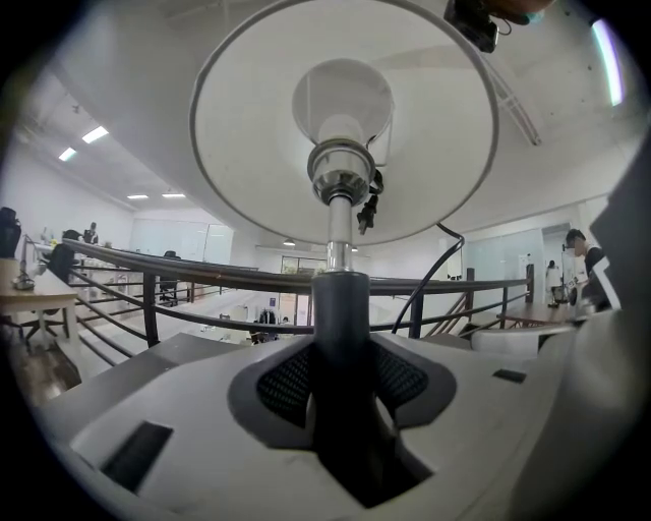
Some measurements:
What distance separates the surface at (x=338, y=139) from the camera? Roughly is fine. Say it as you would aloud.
Eleven centimetres.
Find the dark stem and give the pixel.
(x=342, y=306)
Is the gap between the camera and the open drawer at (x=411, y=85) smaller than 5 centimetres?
Not in frame.
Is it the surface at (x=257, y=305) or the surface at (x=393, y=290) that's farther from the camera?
The surface at (x=257, y=305).
